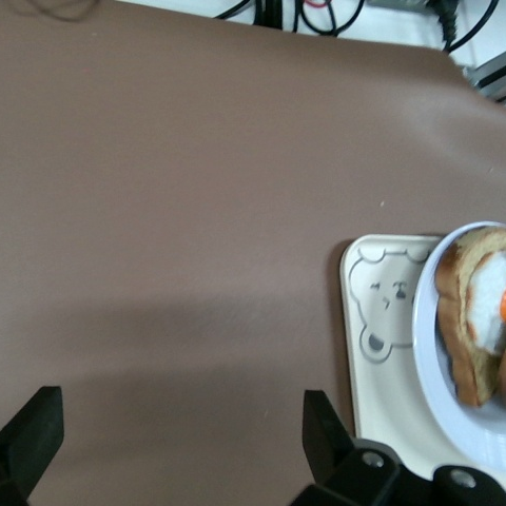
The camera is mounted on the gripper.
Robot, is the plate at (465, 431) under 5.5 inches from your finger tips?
No
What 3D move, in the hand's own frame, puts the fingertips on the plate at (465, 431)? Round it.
Right: 9 inches, down: 4 inches and forward: 7 inches
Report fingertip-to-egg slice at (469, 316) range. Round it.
About 12 inches
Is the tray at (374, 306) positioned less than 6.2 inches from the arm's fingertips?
No
